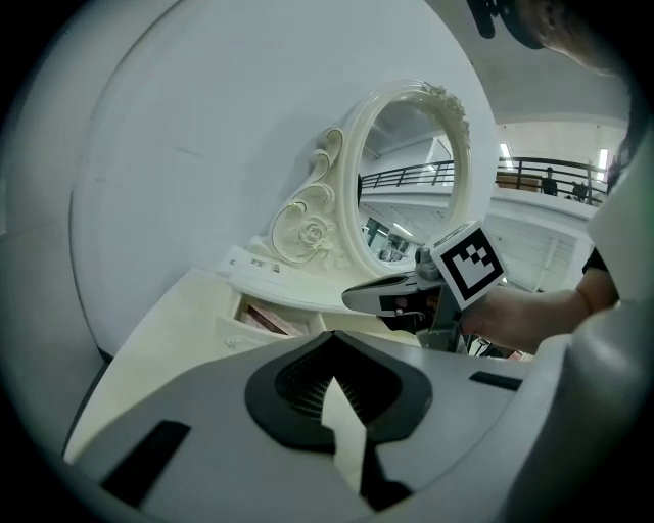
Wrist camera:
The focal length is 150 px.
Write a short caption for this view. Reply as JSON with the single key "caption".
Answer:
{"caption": "A fisheye view of a cream dressing table with an ornate oval mirror, as a person's arm reaches in beside a cube marker"}
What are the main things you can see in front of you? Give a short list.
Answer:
Oval mirror, cream dressing table, open drawer, cube with a black-and-white marker, person's arm, railing
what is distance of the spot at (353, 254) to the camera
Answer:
39.4 centimeters
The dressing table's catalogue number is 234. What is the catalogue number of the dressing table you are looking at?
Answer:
234
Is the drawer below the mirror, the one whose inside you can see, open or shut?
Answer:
Open
